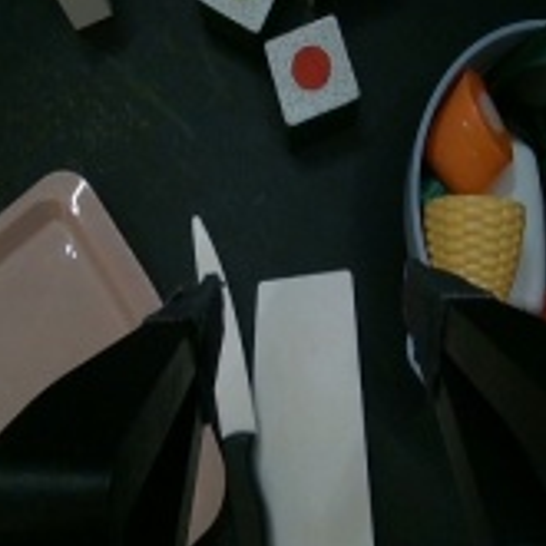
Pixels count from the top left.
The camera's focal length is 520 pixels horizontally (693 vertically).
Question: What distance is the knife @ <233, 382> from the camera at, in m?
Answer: Approximately 0.253 m

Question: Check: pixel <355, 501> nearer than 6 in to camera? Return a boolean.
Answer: False

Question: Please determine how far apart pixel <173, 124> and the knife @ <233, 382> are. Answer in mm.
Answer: Approximately 108 mm

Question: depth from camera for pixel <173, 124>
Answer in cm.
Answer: Approximately 27.9 cm

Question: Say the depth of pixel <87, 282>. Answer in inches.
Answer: Approximately 10.6 in

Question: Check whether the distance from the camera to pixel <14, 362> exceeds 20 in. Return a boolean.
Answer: False

